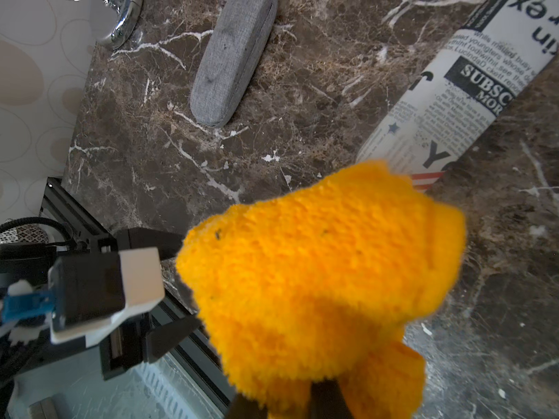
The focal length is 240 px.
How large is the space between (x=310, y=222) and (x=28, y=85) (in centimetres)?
70.6

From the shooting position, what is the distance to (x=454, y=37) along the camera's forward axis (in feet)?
0.535

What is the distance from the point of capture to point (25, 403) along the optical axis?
54.7cm

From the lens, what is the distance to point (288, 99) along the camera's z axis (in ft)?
0.871

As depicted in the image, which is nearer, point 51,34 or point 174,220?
point 174,220

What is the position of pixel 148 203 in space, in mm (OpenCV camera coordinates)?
(-207, -9, 381)

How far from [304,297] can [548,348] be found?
0.212m

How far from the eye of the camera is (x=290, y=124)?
26.3 cm

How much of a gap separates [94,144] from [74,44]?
0.723 feet

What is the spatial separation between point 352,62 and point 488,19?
10.6cm

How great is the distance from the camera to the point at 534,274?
16.1cm

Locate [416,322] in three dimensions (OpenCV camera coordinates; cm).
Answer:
(11.6, 8.9, 19.4)

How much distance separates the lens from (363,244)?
2.53 inches

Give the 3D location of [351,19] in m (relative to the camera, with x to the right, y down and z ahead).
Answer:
(0.074, -0.180, 0.234)

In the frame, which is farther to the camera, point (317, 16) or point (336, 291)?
point (317, 16)

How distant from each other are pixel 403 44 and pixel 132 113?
0.423m

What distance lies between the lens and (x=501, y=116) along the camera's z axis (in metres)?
0.173

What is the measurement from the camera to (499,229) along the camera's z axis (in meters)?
0.171

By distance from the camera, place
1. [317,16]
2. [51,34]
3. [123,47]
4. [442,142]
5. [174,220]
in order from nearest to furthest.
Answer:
[442,142], [317,16], [174,220], [123,47], [51,34]

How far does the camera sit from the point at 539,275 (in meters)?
0.159

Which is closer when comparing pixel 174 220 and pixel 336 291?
pixel 336 291

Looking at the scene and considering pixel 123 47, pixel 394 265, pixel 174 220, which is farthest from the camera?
pixel 123 47

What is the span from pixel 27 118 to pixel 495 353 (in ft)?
2.663
